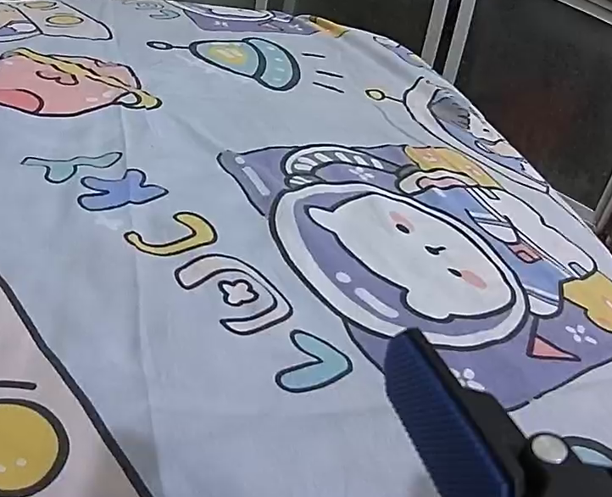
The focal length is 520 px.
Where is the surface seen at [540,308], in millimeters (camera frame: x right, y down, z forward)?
(156, 41, 317)

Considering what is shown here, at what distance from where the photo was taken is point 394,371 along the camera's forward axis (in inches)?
4.58

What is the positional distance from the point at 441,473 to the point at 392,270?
8.97 inches

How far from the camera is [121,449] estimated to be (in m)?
0.17

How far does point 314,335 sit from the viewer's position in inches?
10.09

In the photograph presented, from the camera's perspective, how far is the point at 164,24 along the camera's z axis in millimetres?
607

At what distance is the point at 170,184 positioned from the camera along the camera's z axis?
1.067 feet

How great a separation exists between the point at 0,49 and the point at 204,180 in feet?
1.02

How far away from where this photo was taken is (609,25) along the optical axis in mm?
1102

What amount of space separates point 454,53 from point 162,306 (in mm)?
1332

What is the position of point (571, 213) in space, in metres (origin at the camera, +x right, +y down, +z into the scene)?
(0.256, -0.026, 0.449)

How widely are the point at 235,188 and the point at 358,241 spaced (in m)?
0.09

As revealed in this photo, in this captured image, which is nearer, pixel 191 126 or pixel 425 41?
pixel 191 126

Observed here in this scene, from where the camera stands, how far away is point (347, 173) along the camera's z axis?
0.40m

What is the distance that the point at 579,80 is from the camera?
47.99 inches

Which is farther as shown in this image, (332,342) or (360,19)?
(360,19)

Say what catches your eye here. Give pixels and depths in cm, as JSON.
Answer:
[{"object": "cartoon-print cloth", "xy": [143, 227], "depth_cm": 28.4}]

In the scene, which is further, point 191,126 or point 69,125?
point 191,126
